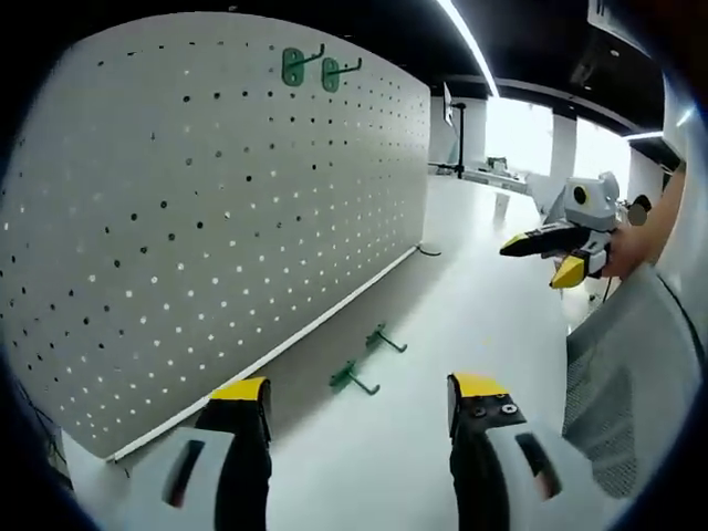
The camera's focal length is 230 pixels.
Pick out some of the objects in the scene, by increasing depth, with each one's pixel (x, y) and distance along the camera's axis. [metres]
green pegboard hook: [331, 71]; 0.187 m
green pegboard hook: [340, 379]; 0.237 m
green pegboard hook: [373, 340]; 0.288 m

